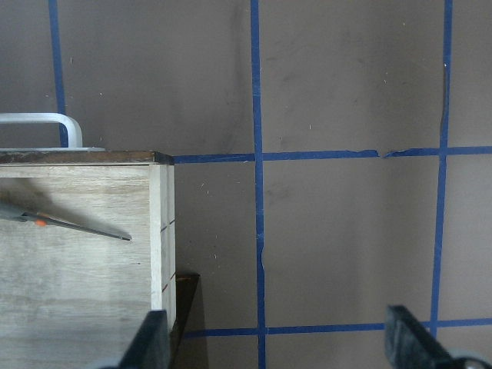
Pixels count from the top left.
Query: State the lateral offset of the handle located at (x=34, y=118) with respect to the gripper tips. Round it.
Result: 20 centimeters to the left
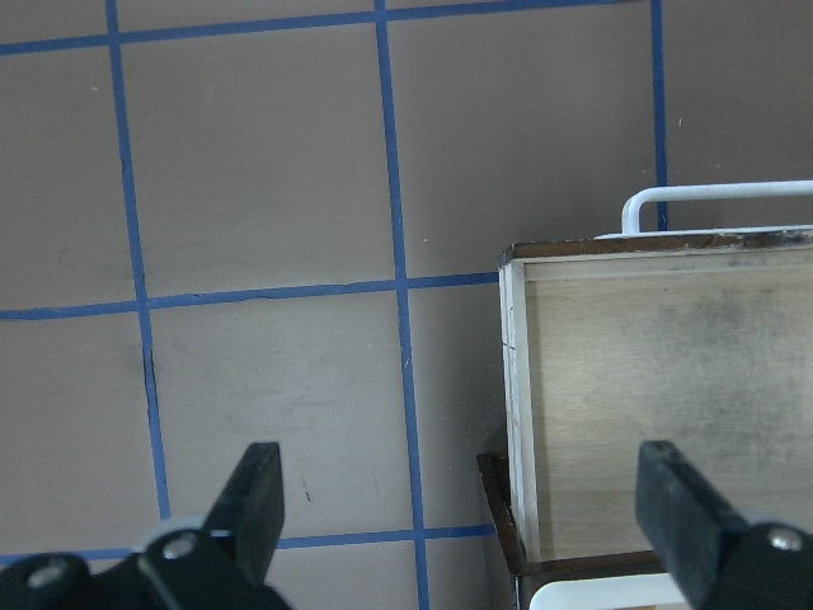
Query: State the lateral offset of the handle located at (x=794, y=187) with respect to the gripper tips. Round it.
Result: 23 centimeters to the right
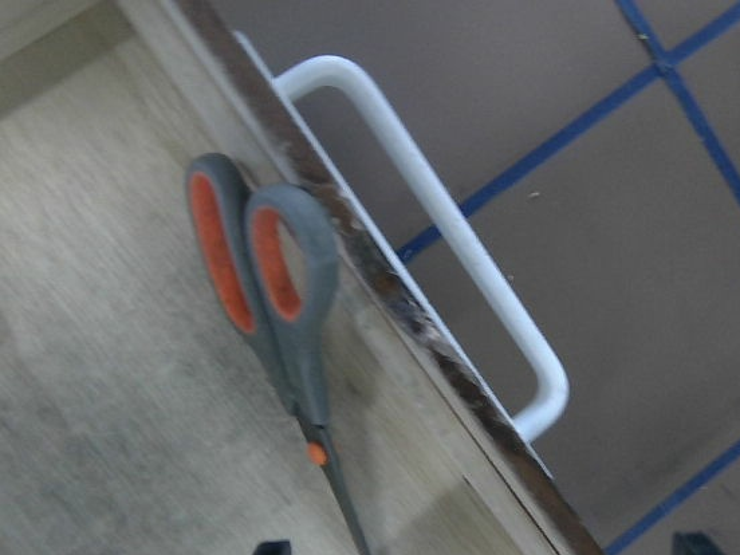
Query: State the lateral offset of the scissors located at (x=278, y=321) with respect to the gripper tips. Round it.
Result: 7 centimeters to the left
